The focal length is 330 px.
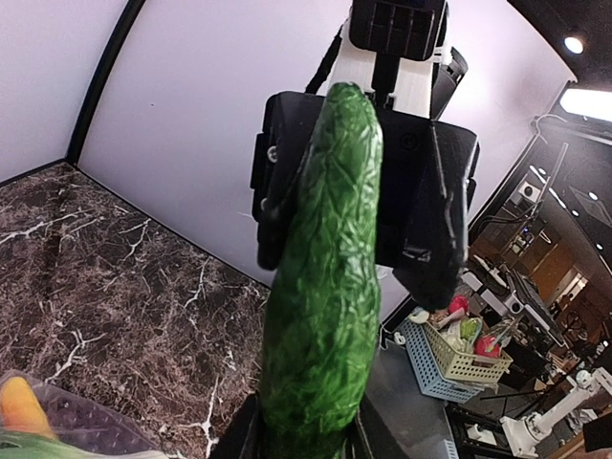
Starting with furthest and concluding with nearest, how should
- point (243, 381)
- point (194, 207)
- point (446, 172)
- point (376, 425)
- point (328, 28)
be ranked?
point (194, 207) > point (328, 28) > point (243, 381) > point (446, 172) > point (376, 425)

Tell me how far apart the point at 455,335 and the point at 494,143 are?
0.50 meters

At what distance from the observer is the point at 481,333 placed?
747mm

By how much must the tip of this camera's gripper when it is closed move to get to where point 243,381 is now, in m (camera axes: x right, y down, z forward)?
(-0.096, 0.204, 0.425)

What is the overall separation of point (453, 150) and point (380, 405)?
0.69 metres

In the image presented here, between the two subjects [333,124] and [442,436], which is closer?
[333,124]

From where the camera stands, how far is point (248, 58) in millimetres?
655

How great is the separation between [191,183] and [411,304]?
664 mm

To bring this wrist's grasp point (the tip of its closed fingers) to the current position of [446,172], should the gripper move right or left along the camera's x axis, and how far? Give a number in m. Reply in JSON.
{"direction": "right", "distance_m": 0.044}

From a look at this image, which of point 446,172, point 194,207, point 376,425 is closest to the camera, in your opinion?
point 376,425

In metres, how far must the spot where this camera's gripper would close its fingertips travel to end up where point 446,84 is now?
0.20

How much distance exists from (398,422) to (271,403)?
70.9 centimetres

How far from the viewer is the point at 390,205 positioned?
14.2 centimetres

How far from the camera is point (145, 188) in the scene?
79.0 cm

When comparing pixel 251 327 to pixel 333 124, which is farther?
pixel 251 327

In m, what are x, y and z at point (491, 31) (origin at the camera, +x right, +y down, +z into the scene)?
(0.449, -0.462, 0.569)

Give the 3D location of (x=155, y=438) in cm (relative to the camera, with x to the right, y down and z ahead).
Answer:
(-18.9, 27.5, 34.6)

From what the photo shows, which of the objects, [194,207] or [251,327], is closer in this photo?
[251,327]

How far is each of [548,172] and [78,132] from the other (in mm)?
1219

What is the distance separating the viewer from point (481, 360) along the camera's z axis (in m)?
0.69

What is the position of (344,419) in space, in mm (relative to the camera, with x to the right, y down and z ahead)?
(11, 46, 70)

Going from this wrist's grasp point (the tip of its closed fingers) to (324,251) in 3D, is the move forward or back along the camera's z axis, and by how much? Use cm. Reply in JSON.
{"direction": "back", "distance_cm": 2.3}

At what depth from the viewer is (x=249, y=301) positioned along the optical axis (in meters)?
0.71

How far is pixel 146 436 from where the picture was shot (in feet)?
1.11

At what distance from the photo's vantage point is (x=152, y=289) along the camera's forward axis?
1.868 ft

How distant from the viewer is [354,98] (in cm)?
7.7

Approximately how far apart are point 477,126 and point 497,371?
0.63m
